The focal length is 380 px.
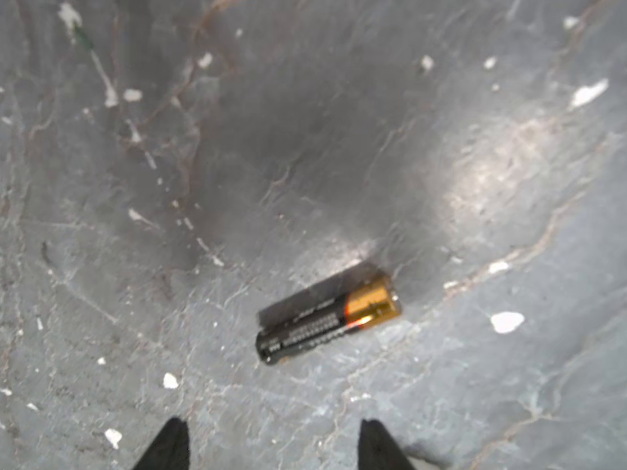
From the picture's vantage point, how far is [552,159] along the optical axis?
87 millimetres

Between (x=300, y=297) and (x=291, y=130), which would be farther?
(x=300, y=297)

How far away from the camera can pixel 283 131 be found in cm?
9.0

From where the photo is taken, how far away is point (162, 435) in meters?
0.077

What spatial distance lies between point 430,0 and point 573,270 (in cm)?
6.9

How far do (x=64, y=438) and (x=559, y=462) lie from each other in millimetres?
197

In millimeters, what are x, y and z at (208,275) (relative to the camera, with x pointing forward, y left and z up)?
(112, 33, -11)

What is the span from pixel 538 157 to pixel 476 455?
0.321 feet

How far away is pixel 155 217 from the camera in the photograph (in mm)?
105

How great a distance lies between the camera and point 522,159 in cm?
8.8

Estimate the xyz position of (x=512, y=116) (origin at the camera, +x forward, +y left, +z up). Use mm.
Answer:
(84, -41, 24)

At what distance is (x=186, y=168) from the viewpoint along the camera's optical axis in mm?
96

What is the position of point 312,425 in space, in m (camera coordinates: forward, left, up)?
(0.139, 0.001, -0.064)

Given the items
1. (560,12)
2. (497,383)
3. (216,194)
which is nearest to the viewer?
(560,12)

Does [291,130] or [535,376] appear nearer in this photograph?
[291,130]

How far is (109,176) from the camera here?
0.100m

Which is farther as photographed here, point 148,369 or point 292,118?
point 148,369

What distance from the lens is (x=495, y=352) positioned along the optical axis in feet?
0.374

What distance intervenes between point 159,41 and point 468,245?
0.087 m

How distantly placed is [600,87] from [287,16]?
0.064m

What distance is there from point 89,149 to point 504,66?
101 mm

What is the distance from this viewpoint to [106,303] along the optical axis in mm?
122

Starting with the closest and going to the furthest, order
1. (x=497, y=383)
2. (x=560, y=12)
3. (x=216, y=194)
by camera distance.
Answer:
(x=560, y=12)
(x=216, y=194)
(x=497, y=383)
